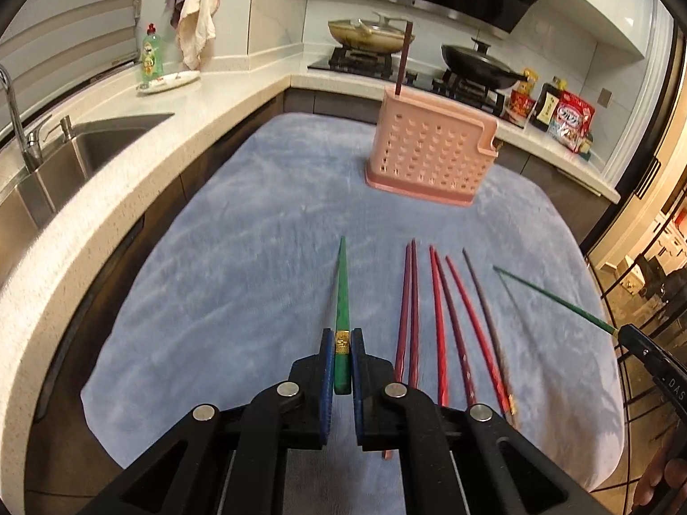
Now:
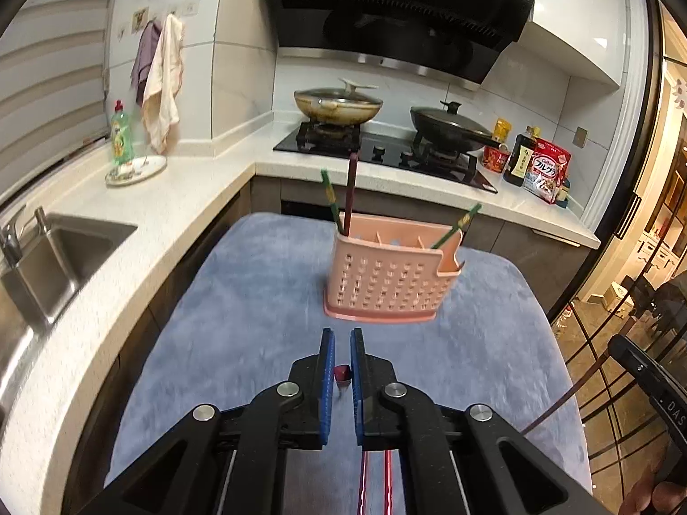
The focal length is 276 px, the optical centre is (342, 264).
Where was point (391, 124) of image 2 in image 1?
[421, 62]
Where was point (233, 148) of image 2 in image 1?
[266, 66]
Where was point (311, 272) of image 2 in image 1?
[351, 154]
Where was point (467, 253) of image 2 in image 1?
[497, 167]
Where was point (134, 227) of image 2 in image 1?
[171, 114]
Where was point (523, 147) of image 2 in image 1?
[549, 94]
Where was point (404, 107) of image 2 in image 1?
[434, 46]
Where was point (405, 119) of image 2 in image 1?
[436, 57]
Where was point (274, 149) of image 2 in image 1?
[309, 67]
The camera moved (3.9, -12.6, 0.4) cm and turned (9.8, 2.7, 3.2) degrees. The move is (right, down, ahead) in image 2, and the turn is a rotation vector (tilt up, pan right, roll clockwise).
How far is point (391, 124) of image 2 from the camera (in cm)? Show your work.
Same point in image 1: (421, 62)
Lens distortion: too large to triangulate
Depth ≈ 114.2 cm
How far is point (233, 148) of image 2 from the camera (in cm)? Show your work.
Same point in image 1: (266, 66)
Lens distortion: too large to triangulate
Depth ≈ 78.7 cm
